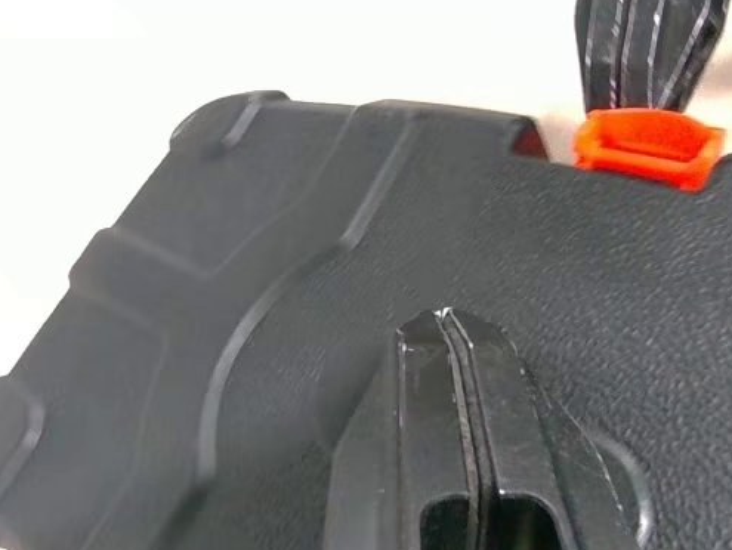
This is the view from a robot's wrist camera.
<question>How far apart are the spot at (173, 210) and the spot at (632, 448) in real space, point to point?
[A] 12.8 centimeters
[B] 21.3 centimeters
[C] 7.7 centimeters</question>
<answer>A</answer>
<question>I'd like the distance from the camera to the spot at (645, 419).
[A] 8.8 centimeters
[B] 13.7 centimeters
[C] 3.7 centimeters
[D] 5.7 centimeters</question>
<answer>A</answer>
<question>Which of the two, the spot at (632, 448) or the spot at (235, 497), is further from the camera?
[A] the spot at (235, 497)
[B] the spot at (632, 448)</question>
<answer>A</answer>
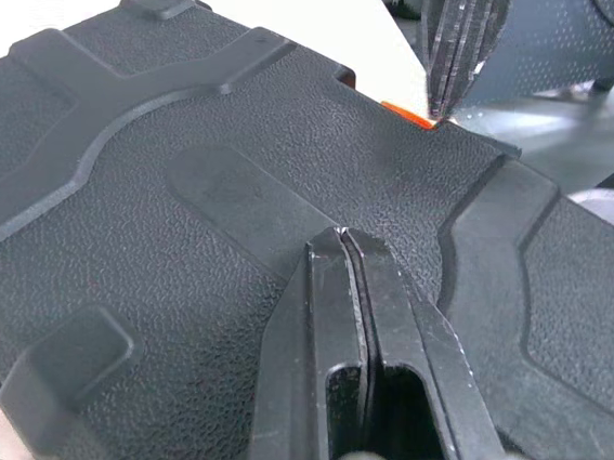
<question>How far apart are the spot at (40, 171) and the spot at (107, 138) in real space, point to point?
[A] 2.1 centimeters
[B] 1.1 centimeters</question>
<answer>A</answer>
<question>I'd like the distance from the camera to the spot at (493, 273).
[A] 10.8 centimeters
[B] 5.9 centimeters</question>
<answer>A</answer>
<question>Which of the two, the spot at (302, 83) or the spot at (107, 138), is further from the camera?
[A] the spot at (302, 83)
[B] the spot at (107, 138)</question>
<answer>A</answer>
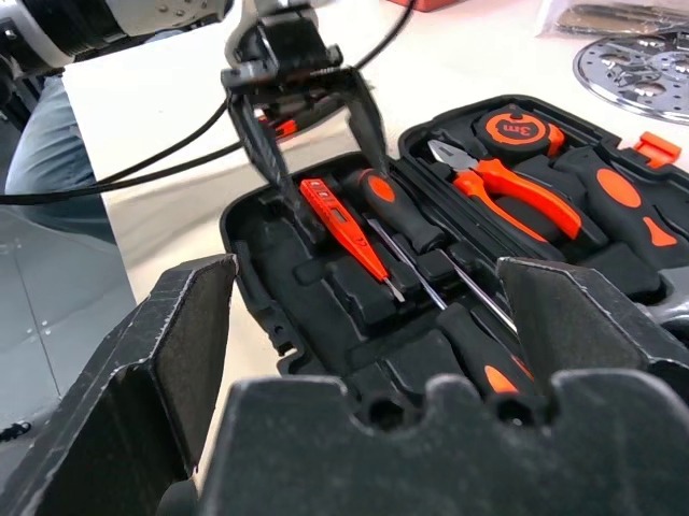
<question>How far apart are the spot at (238, 239) and the spot at (533, 282) in real space, point to point?
[A] 11.7 centimeters
[B] 23.3 centimeters</question>
<answer>B</answer>
<question>I'd like the distance from the camera to the spot at (238, 239).
[A] 302.5 centimeters
[B] 138.8 centimeters
[C] 63.6 centimeters
[D] 29.2 centimeters</question>
<answer>D</answer>
<question>Which of the two, the spot at (533, 282) or the spot at (507, 203), is further from the camera?
[A] the spot at (533, 282)
[B] the spot at (507, 203)</question>
<answer>B</answer>
